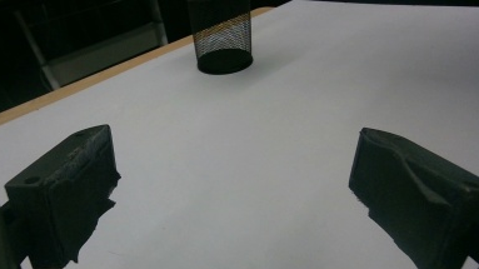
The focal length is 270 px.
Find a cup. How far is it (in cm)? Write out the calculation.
Pixel: (220, 16)
Opposite edges: (194, 37), (250, 35)
Apparent span = √((250 − 194)² + (37 − 35)²) = 56 px
Physical span ≈ 7.6 cm
Depth = focal length × physical span ÷ apparent span = 270 × 7.6 ÷ 56 = 36.6 cm
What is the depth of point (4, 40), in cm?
128.6
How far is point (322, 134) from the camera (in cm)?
24.9
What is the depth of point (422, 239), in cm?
6.8
